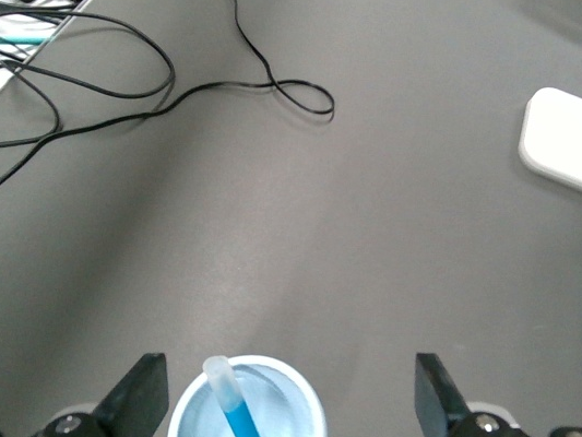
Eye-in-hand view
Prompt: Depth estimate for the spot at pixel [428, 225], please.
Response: ~42.6 cm

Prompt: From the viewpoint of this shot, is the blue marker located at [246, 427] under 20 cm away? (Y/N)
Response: N

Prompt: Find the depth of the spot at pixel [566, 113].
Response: ~49.1 cm

